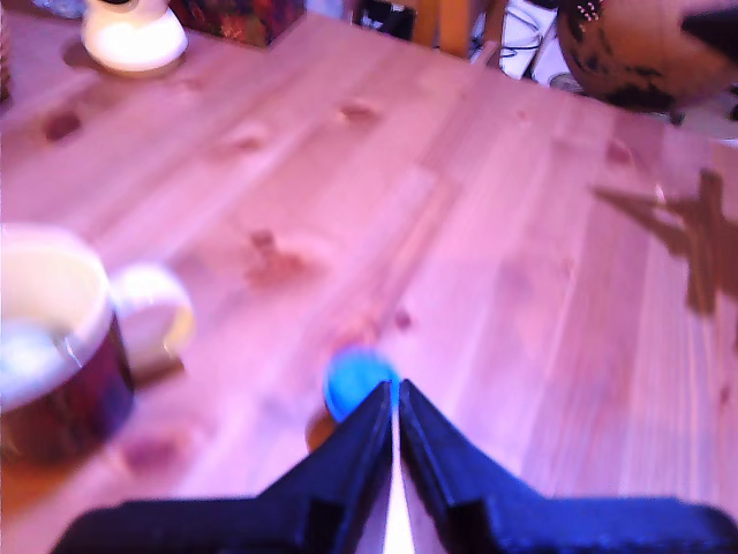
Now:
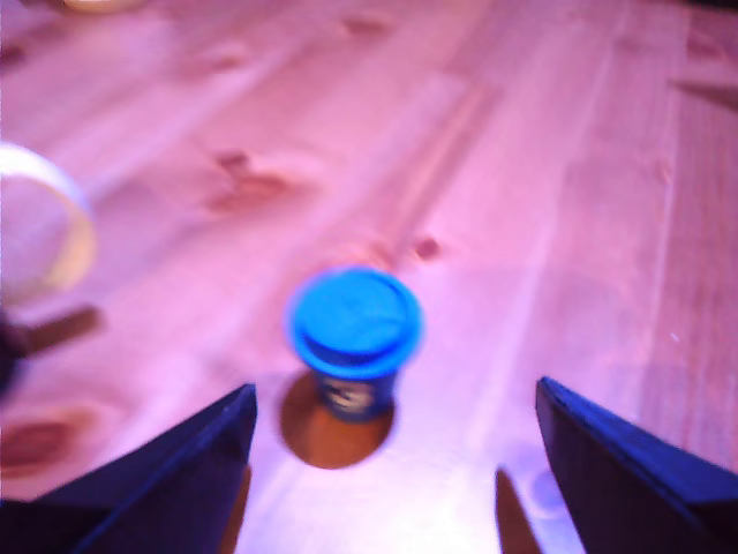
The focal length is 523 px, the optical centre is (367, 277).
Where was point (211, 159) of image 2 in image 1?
[247, 238]
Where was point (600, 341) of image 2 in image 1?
[510, 395]
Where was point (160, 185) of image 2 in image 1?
[211, 258]
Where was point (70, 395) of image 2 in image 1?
[171, 421]
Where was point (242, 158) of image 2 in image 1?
[270, 238]
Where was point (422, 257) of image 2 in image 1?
[400, 329]
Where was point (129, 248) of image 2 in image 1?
[195, 311]
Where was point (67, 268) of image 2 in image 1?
[174, 339]
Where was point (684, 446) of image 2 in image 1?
[552, 466]
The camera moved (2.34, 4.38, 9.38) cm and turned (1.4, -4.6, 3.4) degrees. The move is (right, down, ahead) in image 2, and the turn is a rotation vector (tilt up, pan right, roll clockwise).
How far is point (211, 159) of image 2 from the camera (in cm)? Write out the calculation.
Match in image 1: (247, 238)
Lens distortion: small
With the camera's turn undone = (247, 238) rotated by (-1.4, 4.6, -3.4) degrees = (289, 257)
Disparity in y = 257 − 159 = 98 px
Pixels from centre = 257 − 277 = -20 px
Depth = (focal length × move down − pixels from centre × move ahead) / disparity = (523 × 4.38 − (-20) × 9.38) / 98 = (2290.74 − (-187.6)) / 98 = 2478.34 / 98 = 25.3 cm
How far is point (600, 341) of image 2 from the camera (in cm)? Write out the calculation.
Match in image 1: (510, 395)
Lens distortion: small
With the camera's turn undone = (510, 395) rotated by (-1.4, 4.6, -3.4) degrees = (565, 402)
Disparity in y = 402 − 341 = 61 px
Pixels from centre = 402 − 277 = 125 px
Depth = (focal length × move down − pixels from centre × move ahead) / disparity = (523 × 4.38 − 125 × 9.38) / 61 = (2290.74 − 1172.5) / 61 = 1118.24 / 61 = 18.3 cm
